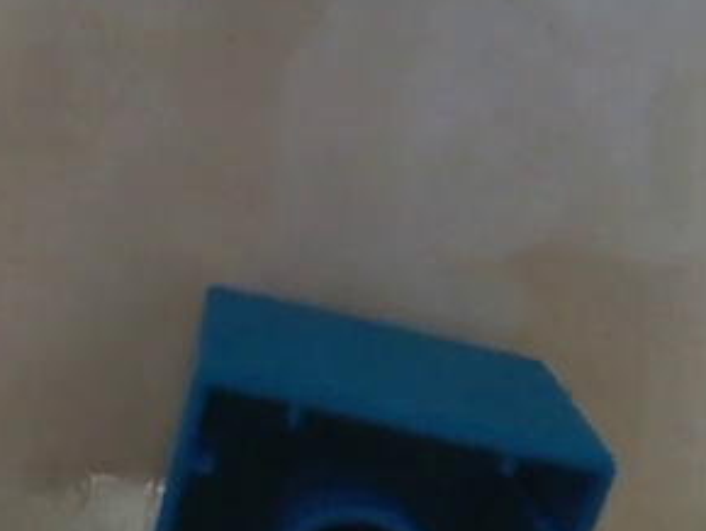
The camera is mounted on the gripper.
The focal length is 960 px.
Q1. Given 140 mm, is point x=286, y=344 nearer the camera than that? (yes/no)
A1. yes

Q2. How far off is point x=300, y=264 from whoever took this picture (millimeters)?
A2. around 90 mm

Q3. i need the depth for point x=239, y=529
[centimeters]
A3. around 8.0 cm

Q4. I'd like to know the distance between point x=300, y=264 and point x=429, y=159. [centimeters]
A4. around 1.5 cm

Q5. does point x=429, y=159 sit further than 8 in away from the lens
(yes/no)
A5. no

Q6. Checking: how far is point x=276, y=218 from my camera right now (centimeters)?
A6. around 8.8 cm

